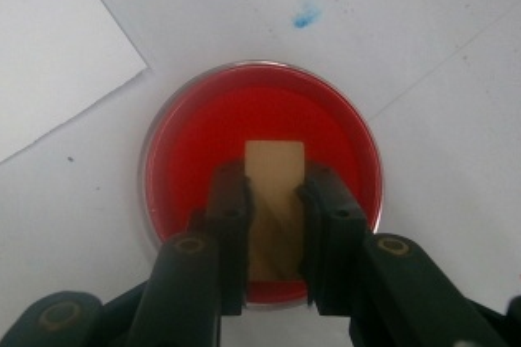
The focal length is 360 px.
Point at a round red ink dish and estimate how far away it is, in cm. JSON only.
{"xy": [255, 101], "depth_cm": 11.9}
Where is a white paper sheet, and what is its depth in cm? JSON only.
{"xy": [14, 52], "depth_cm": 12.0}
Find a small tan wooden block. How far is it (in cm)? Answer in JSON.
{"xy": [273, 159], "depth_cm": 9.3}
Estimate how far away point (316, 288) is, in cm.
8.0
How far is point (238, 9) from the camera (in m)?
0.13
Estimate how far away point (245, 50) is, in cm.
13.2
